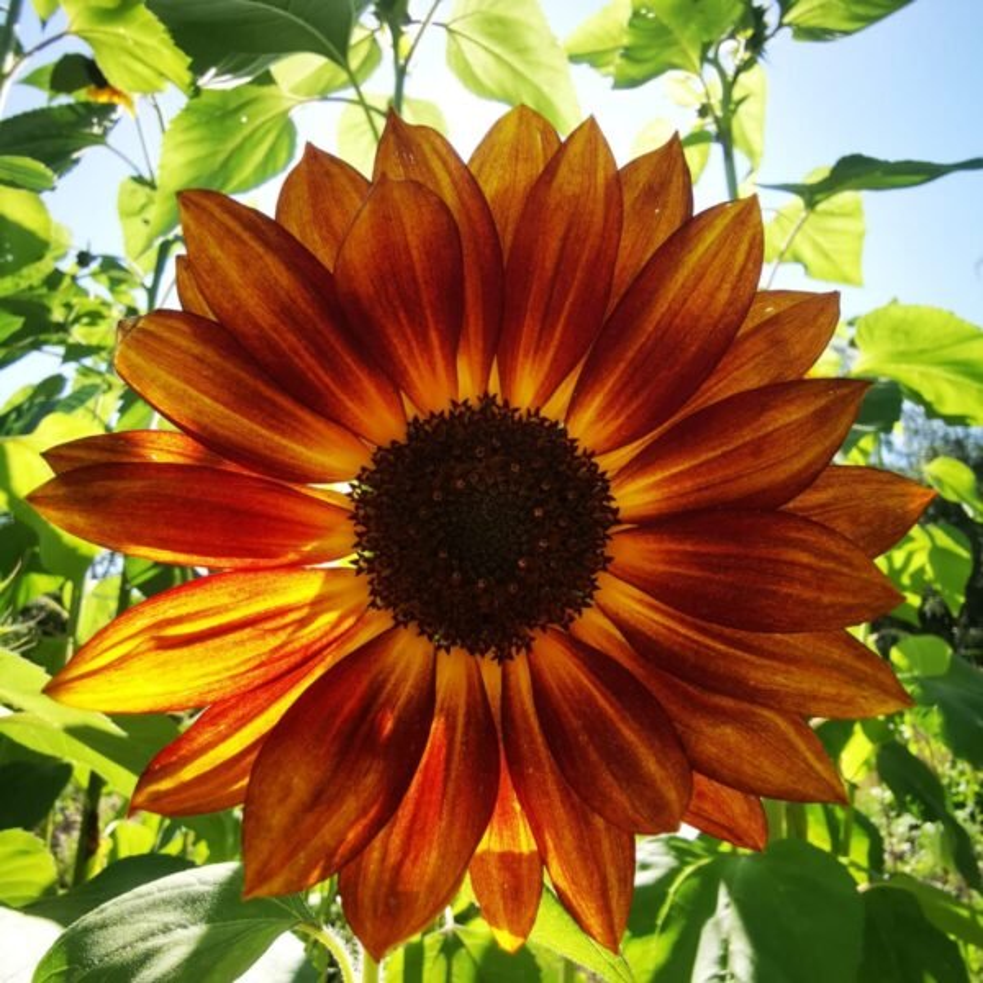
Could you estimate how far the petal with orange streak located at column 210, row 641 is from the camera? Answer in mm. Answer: It's roughly 272 millimetres from the lens.
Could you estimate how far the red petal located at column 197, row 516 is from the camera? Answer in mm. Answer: It's roughly 272 millimetres from the lens.
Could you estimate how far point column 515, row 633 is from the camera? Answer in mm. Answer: It's roughly 311 millimetres from the lens.
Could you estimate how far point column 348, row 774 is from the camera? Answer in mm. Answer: It's roughly 263 millimetres from the lens.
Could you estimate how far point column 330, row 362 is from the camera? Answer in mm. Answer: It's roughly 287 millimetres from the lens.
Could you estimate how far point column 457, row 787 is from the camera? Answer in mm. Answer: It's roughly 274 millimetres from the lens.
